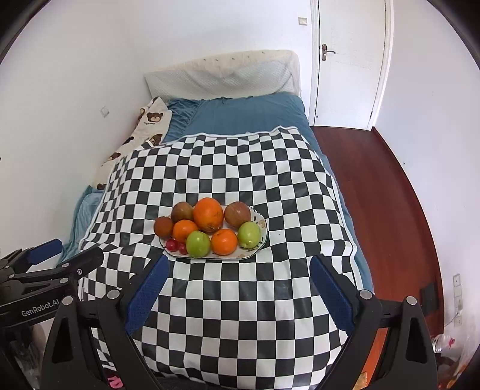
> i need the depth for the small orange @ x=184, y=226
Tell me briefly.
41.9 cm from the camera.
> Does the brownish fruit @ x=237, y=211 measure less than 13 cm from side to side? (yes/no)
yes
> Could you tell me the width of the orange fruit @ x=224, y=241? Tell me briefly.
Close to 6.0 cm.
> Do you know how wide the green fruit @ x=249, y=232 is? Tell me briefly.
About 5.2 cm.
